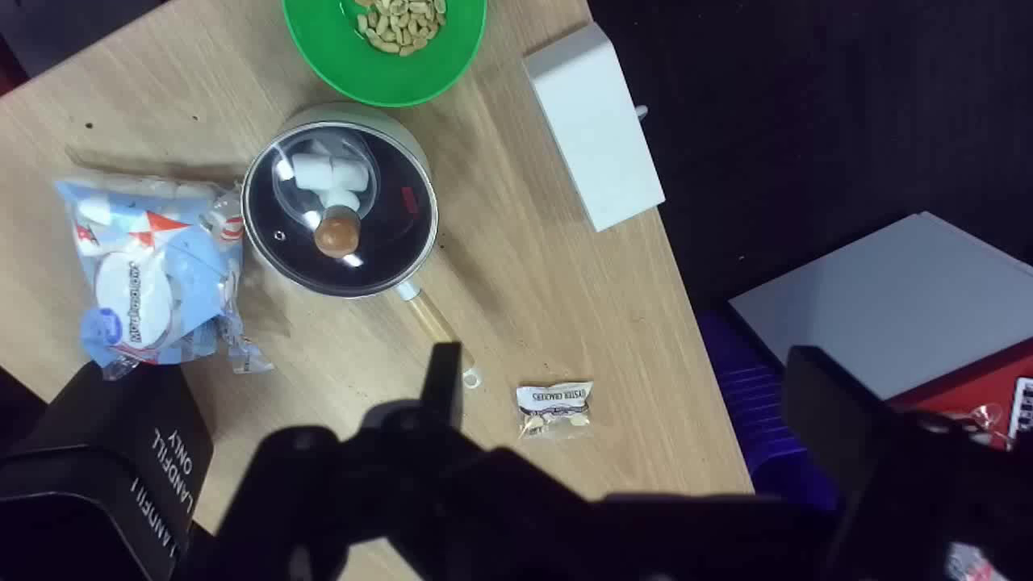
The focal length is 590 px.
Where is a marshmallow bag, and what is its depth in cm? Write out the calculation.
Location: (154, 273)
Opposite edges: (144, 177), (177, 363)
Apparent size = √((177 − 144)² + (363 − 177)²) = 189 px
Actual size ≈ 18.3 cm
Distance = focal length × actual size ÷ apparent size = 590 × 18.3 ÷ 189 = 57.1 cm
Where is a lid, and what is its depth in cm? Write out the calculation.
Location: (386, 245)
Opposite edges: (243, 209), (436, 209)
Apparent size = 436 − 243 = 193 px
Actual size ≈ 16.2 cm
Distance = focal length × actual size ÷ apparent size = 590 × 16.2 ÷ 193 = 49.5 cm
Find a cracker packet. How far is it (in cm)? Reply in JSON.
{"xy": [555, 411], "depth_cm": 78.6}
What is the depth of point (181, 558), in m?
0.594
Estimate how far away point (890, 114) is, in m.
1.447
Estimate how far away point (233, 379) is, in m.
0.698
